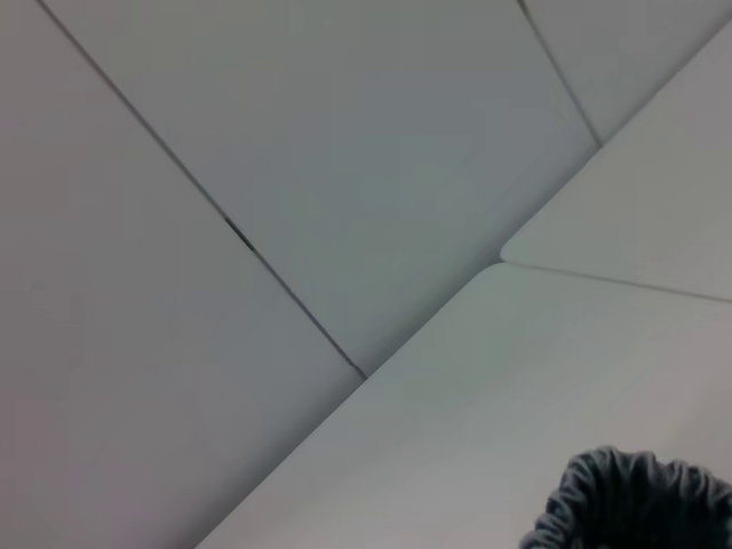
What distance separates the pale panelled wall seen at (287,172) from the camera? Give it in inches.
Answer:
Approximately 26.7 in.
How far away from the viewer does the point at (243,36) sit? Give it in inches.
Answer:
Its depth is about 25.2 in.
Is the point at (666,294) nearer than 10 in to the camera or not? Return a boolean.
Answer:
False
Depth difference? the point at (321,381) vs. the point at (440,520). Give it in inches.
Answer:
9.4 in behind.
Which is at less depth: the point at (524,177) or the point at (49,404)?
Answer:
Should be the point at (49,404).
